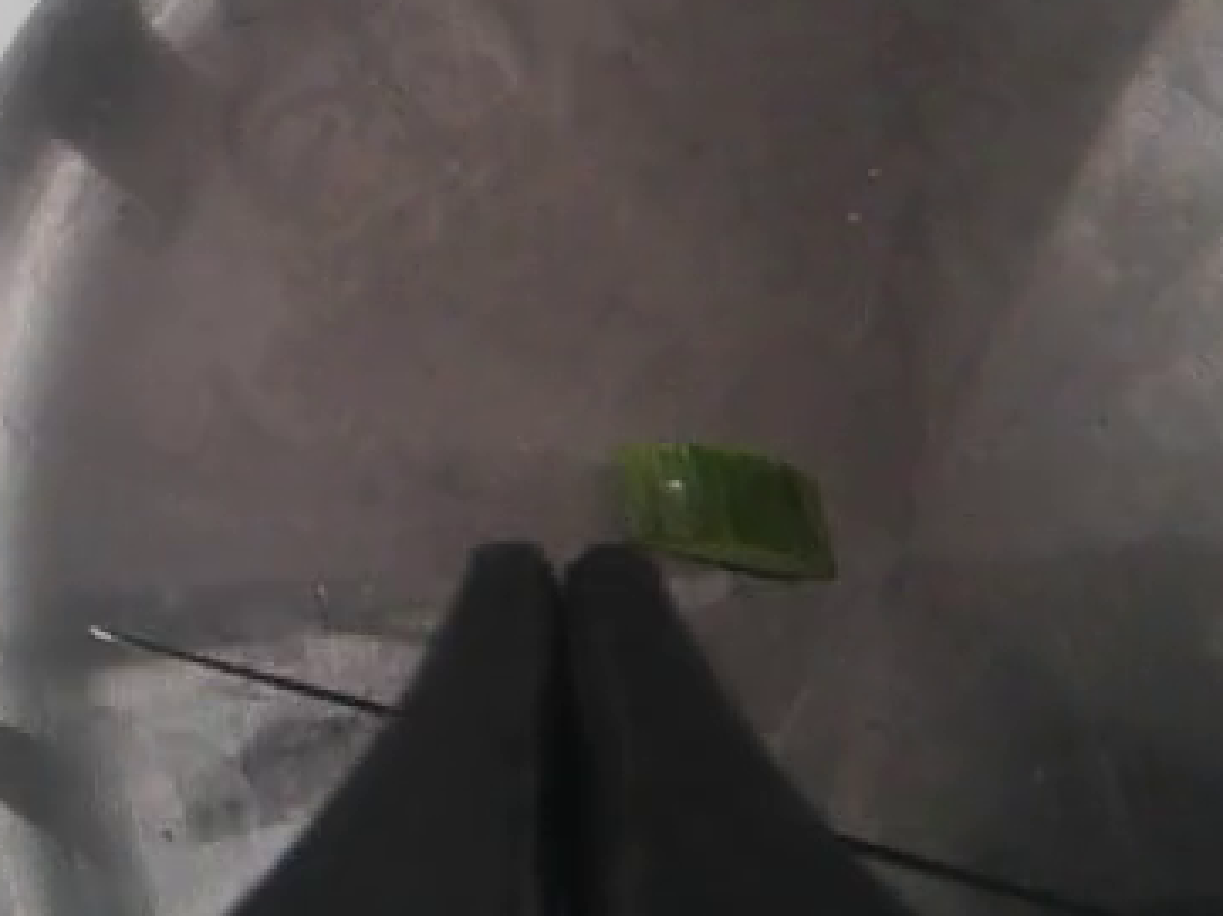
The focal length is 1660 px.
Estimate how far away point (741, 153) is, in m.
0.24
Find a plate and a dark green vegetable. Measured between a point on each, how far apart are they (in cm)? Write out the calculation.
Plate: pixel (917, 55), depth: about 24.3 cm
Dark green vegetable: pixel (721, 505), depth: about 20.5 cm
Gap in the image plane: about 6.8 cm
Depth gap = 24.3 - 20.5 = 3.8 cm
Straight-line distance = sqrt(gap in the image plane^2 + depth gap^2) = sqrt(6.8^2 + 3.8^2) = 7.8 cm
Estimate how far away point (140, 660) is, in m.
0.21
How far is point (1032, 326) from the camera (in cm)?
23.4
